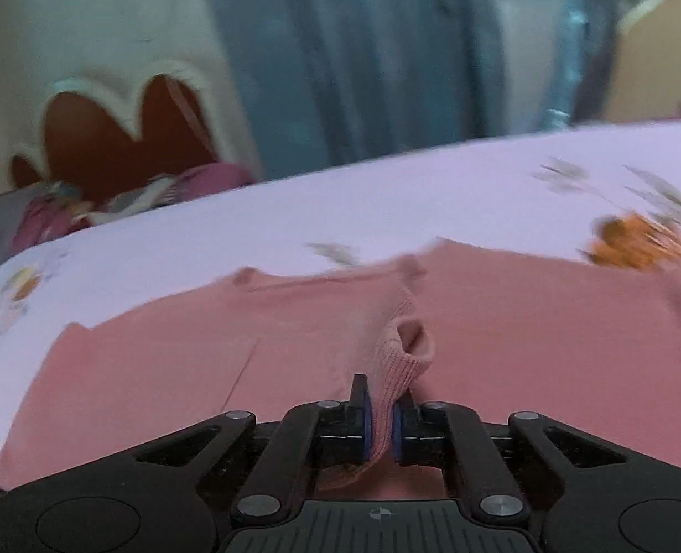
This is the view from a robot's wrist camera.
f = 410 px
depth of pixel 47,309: 43.1 centimeters
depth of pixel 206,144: 136.9 centimeters
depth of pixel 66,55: 124.5 centimeters
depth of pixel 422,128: 118.6 centimeters
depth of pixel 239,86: 119.7 centimeters
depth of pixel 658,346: 17.8 centimeters
